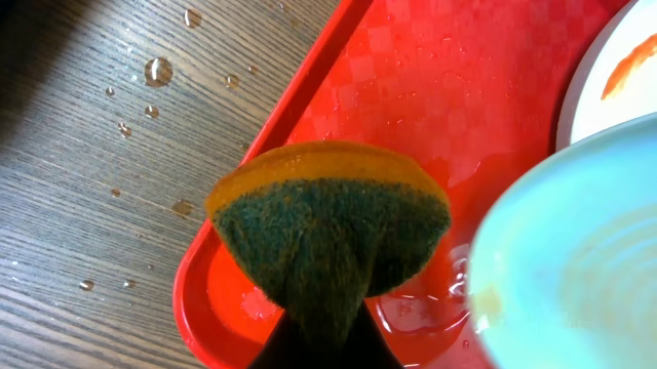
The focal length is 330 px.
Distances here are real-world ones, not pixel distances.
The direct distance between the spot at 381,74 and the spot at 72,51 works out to 5.6 inches.
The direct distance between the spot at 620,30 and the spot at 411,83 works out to 4.8 inches.
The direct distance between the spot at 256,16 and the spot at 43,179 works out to 4.8 inches.
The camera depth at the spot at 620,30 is 7.2 inches.
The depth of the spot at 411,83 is 7.0 inches.
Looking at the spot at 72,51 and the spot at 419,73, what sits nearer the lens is the spot at 72,51.
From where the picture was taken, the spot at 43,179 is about 5.8 inches away.
